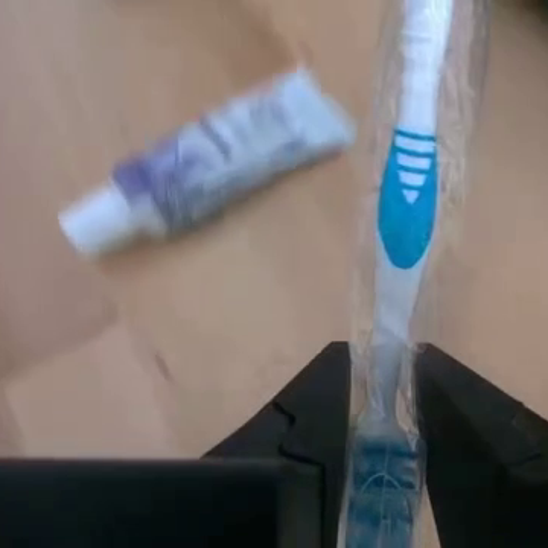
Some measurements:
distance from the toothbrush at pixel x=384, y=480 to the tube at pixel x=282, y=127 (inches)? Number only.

4.6

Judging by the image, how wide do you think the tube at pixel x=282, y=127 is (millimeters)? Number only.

29

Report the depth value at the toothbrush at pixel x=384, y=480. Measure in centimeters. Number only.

10.3

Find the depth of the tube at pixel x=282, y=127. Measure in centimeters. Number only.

16.9

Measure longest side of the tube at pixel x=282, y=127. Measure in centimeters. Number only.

10.1

